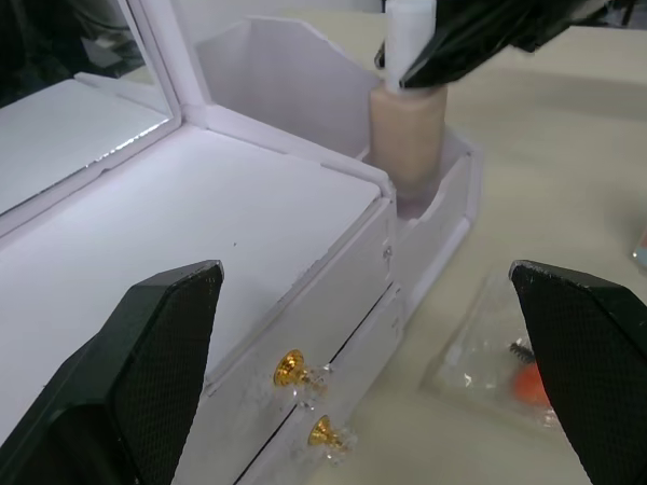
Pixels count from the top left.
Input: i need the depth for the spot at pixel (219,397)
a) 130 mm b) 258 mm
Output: a
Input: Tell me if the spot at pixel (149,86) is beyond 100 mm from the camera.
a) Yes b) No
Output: a
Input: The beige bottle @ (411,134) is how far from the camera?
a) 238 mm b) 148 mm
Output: a
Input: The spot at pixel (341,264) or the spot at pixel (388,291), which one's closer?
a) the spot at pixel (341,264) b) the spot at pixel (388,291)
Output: a
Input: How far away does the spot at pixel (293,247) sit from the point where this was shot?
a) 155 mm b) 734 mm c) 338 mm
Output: a
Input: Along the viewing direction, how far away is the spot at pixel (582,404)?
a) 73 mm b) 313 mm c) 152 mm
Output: a
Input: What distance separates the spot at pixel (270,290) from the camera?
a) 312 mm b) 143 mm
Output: b
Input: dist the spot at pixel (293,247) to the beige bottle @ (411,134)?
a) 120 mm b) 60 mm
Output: a
